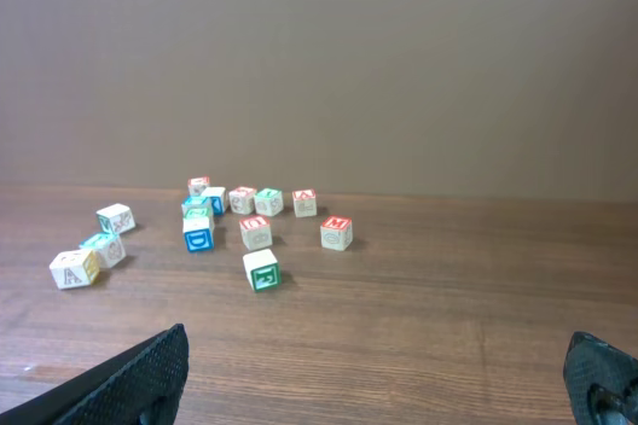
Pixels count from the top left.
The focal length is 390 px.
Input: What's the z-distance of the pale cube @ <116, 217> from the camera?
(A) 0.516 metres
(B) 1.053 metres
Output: A
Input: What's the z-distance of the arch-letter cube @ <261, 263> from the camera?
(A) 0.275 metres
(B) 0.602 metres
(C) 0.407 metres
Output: C
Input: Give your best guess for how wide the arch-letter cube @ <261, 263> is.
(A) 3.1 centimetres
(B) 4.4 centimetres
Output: A
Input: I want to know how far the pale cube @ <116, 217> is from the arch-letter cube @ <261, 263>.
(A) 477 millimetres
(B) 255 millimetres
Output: B
